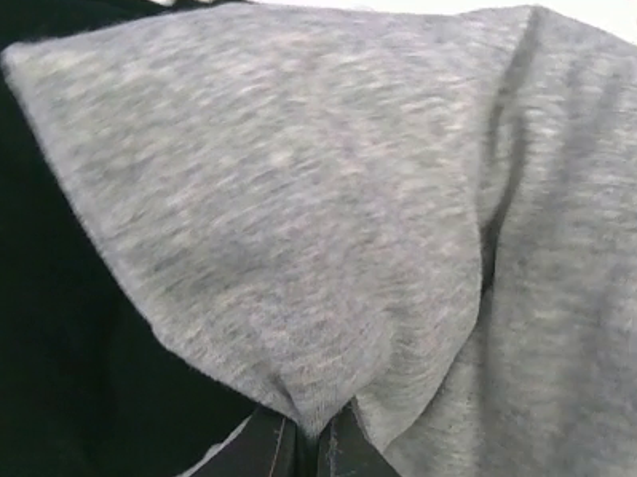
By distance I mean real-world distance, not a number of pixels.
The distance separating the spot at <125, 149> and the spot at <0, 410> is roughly 25.9 cm.
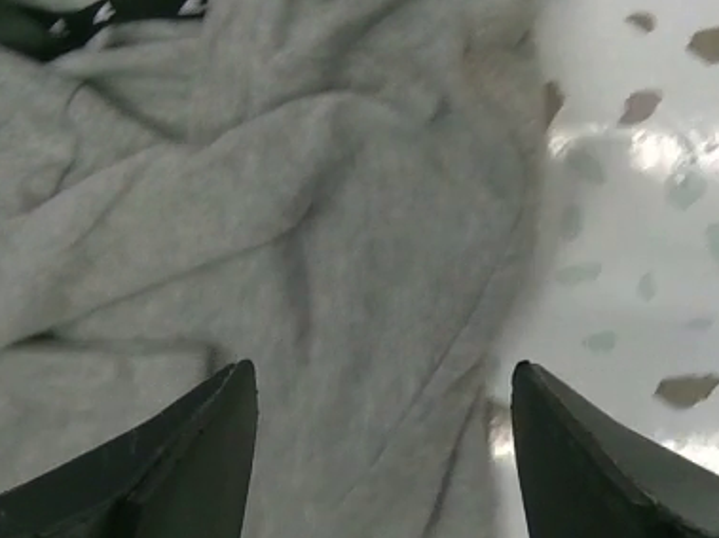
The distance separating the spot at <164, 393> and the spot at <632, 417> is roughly 15.9 cm.
